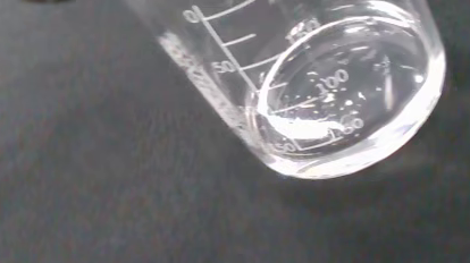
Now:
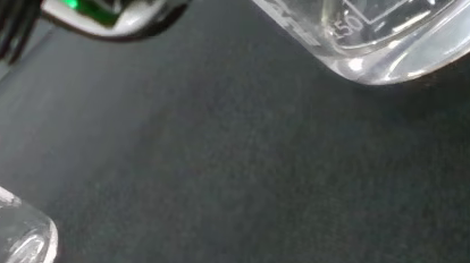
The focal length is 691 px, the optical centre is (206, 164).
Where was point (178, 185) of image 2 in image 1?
[104, 192]
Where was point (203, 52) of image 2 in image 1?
[120, 63]
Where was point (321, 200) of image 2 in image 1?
[239, 245]
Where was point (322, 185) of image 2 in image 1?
[240, 233]
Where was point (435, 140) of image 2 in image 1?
[326, 225]
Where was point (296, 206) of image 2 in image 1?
[218, 245]
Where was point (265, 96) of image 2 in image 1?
[186, 135]
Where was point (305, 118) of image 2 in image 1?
[225, 170]
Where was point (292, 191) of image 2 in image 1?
[214, 230]
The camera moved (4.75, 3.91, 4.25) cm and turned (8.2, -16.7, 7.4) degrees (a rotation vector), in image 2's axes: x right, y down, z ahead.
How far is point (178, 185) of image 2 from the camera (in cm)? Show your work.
Match in image 1: (104, 192)
Lens distortion: small
Corrected for the turn = (104, 192) rotated by (-8.2, 16.7, -7.4) degrees = (318, 293)
Shift in x = 318 - 178 = 140 px
Pixels from centre = 318 - 206 = 112 px
Depth = (focal length * move right - pixels from centre * move ahead) / shift = (691 * 4.75 - 112 * 4.25) / 140 = (3282.25 - 476) / 140 = 2806.25 / 140 = 20.0 cm
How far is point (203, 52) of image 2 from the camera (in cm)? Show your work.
Match in image 1: (120, 63)
Lens distortion: small
Corrected for the turn = (120, 63) rotated by (-8.2, 16.7, -7.4) degrees = (317, 162)
Shift in x = 317 - 203 = 114 px
Pixels from centre = 317 - 206 = 111 px
Depth = (focal length * move right - pixels from centre * move ahead) / shift = (691 * 4.75 - 111 * 4.25) / 114 = (3282.25 - 471.75) / 114 = 2810.5 / 114 = 24.7 cm
